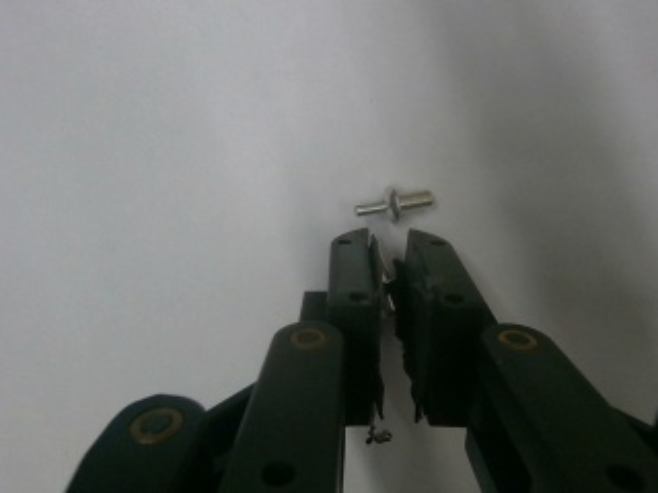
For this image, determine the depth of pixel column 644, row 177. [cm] 10.9 cm or so.
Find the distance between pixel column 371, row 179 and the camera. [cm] It's roughly 11.3 cm from the lens.
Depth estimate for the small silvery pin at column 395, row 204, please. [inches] About 4.4 in from the camera.
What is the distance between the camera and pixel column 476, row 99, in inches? 4.4 in from the camera.
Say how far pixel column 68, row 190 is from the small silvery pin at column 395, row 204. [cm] About 8.5 cm apart.
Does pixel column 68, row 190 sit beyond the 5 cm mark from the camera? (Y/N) Y
